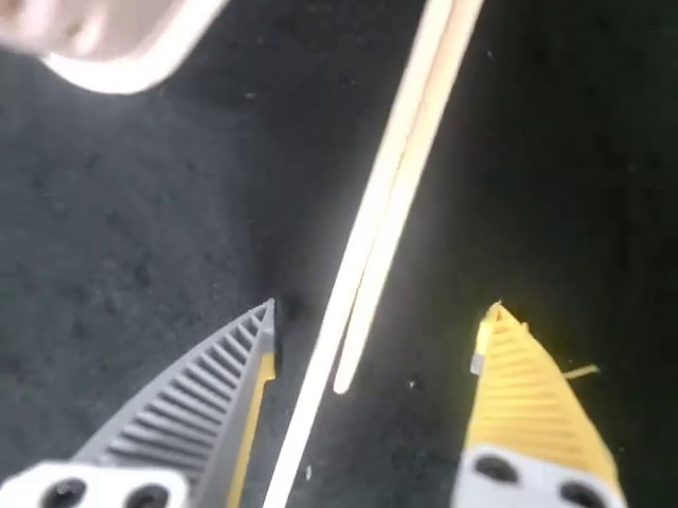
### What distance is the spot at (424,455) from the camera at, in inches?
about 5.4 inches

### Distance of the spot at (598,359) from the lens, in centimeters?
about 13.0 centimeters

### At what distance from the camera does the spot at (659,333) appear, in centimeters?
about 12.7 centimeters

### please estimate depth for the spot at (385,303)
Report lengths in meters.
about 0.131 meters

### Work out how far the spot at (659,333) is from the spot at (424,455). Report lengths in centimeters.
about 7.1 centimeters

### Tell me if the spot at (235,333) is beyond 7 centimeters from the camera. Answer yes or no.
yes

